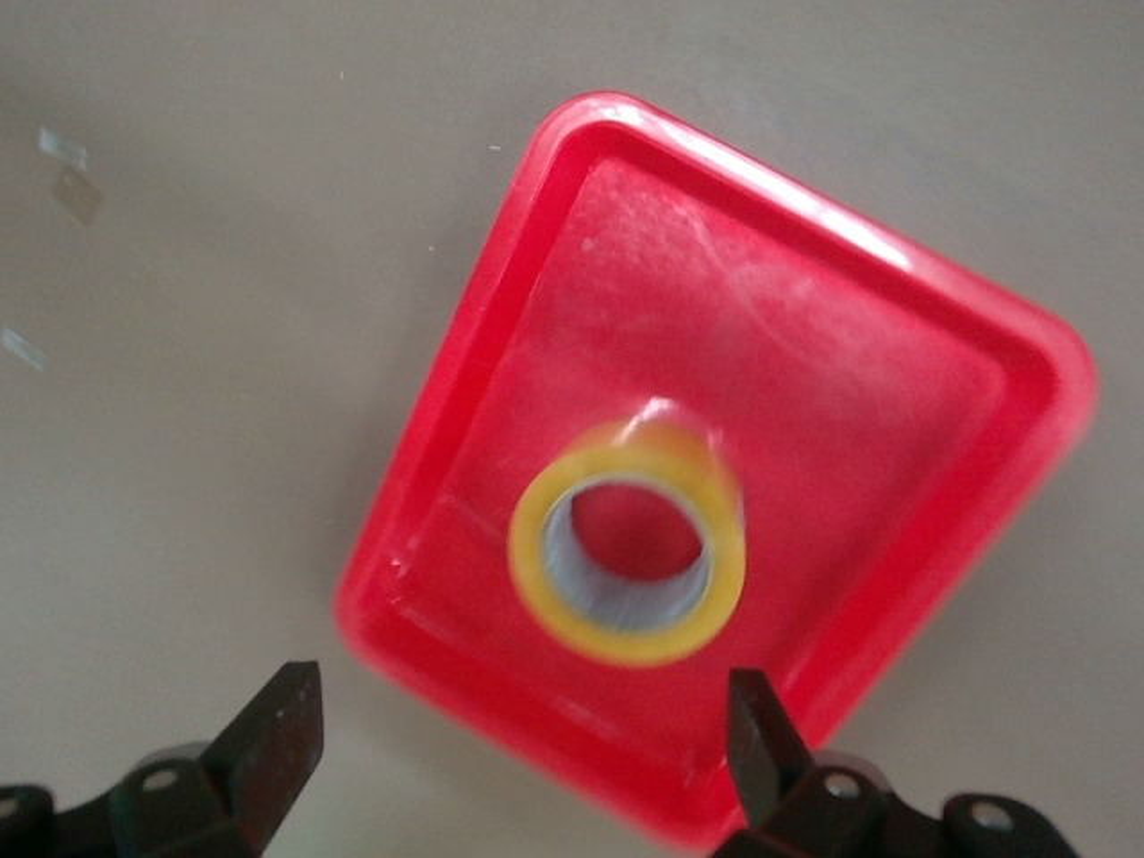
1. Tell me how wide the tape at (614, 617) is. No need to be exact.
Around 11cm
